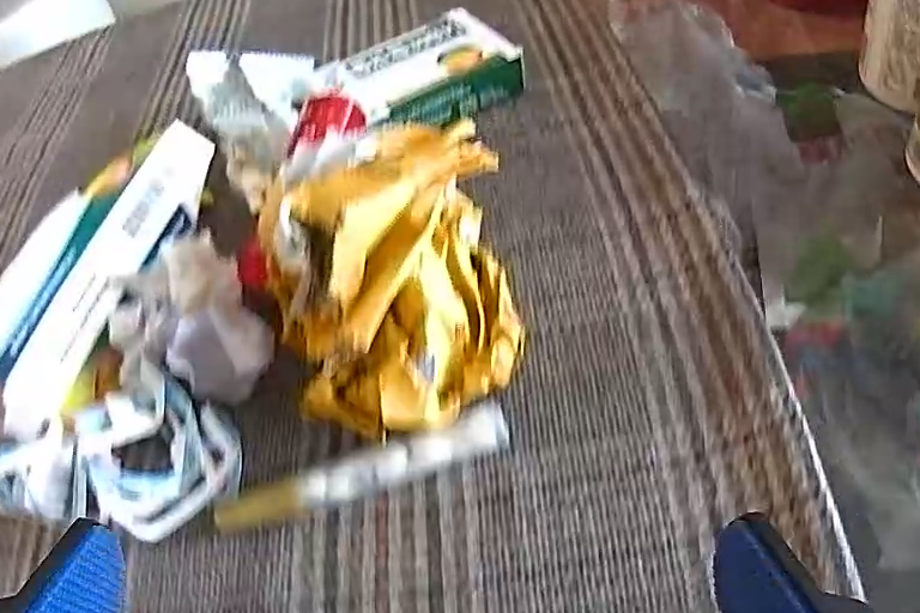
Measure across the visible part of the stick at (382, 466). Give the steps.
Real span ≈ 10.4 cm
Edges: (216, 526), (507, 422)
Apparent span = √((507 − 216)² + (526 − 422)²) = 309 px
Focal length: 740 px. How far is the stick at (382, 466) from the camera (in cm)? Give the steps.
Distance = focal length × real span ÷ apparent span = 740 × 10.4 ÷ 309 = 24.9 cm
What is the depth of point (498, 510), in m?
0.228
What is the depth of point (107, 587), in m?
0.105
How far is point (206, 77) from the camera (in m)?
0.358
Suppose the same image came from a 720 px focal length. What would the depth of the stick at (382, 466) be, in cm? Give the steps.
Distance = focal length × real span ÷ apparent span = 720 × 10.4 ÷ 309 = 24.2 cm
